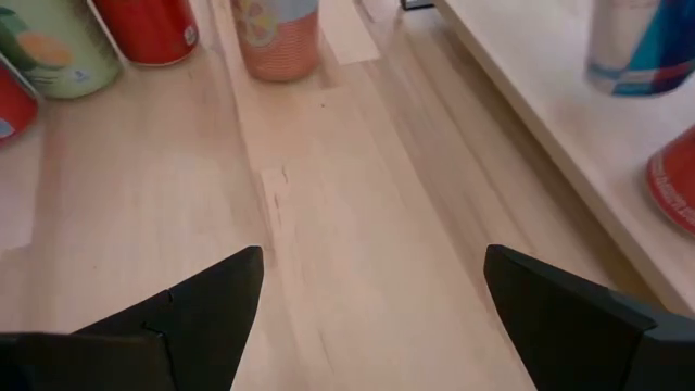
Which way, rightward or leftward in the camera's view, must the red cola can at (153,27) be slid to knock into the orange Spindrift can at (276,22)? Rightward
To carry the red cola can at (153,27) over to the orange Spindrift can at (276,22), should the arm head toward the left side of the frame? No
Gripper shoves the green can at (57,47) sideways, camera view: which way does it go, left or right? Left
If the camera pans steadily, which direction, left or right, makes the green can at (57,47) drop out of view soonest? Right
